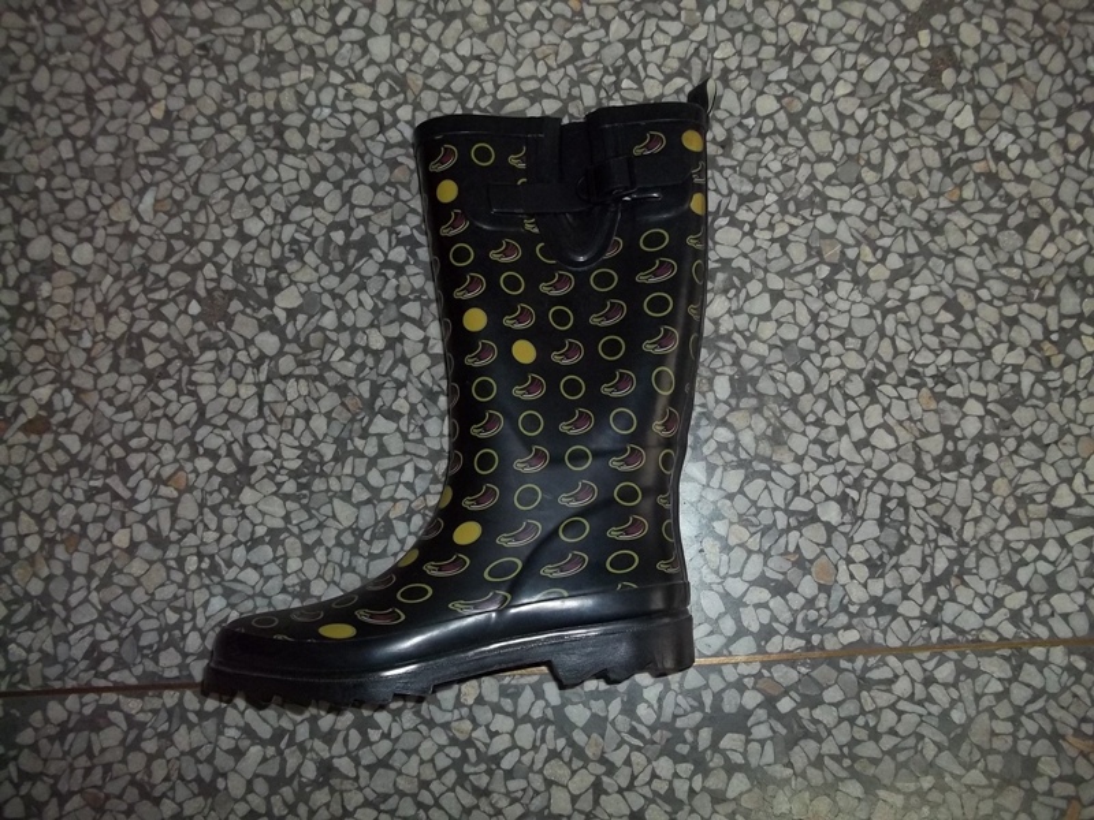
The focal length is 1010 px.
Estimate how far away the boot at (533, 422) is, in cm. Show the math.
Opposite edges: (445, 116), (445, 684)
Actual size ≈ 34.1 cm
Size in pixels = 684 - 116 = 568 px
Distance = focal length · actual size / size in pixels = 1010 · 34.1 / 568 = 60.6 cm
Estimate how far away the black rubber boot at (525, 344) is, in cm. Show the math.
Opposite edges: (436, 116), (436, 688)
Actual size ≈ 34.3 cm
Size in pixels = 688 - 116 = 572 px
Distance = focal length · actual size / size in pixels = 1010 · 34.3 / 572 = 60.6 cm
